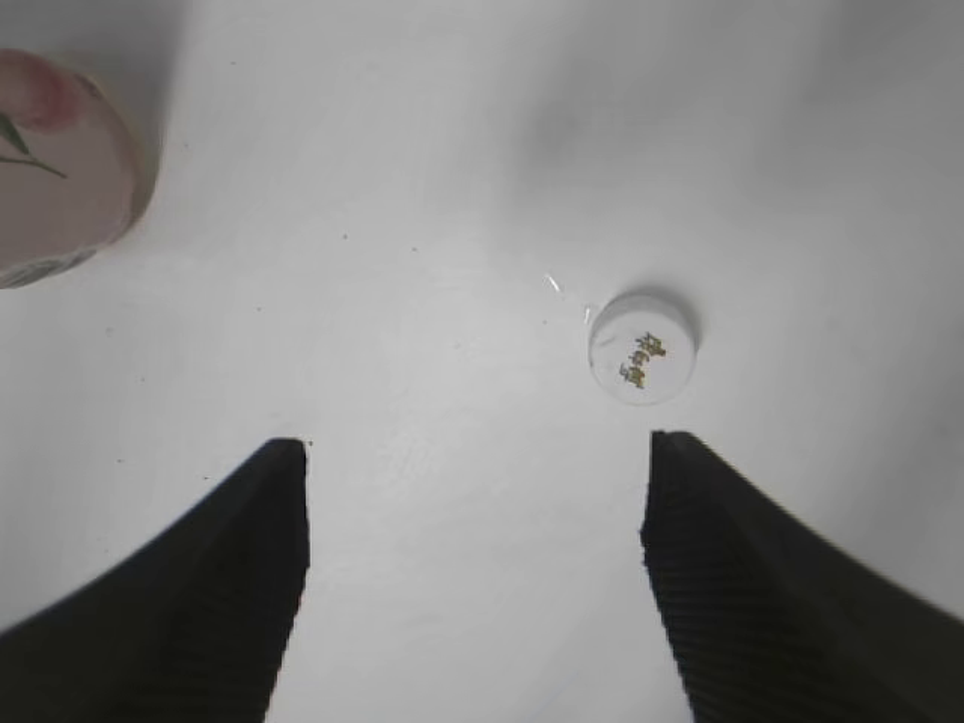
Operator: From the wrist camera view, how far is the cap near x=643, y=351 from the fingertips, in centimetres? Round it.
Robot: 9
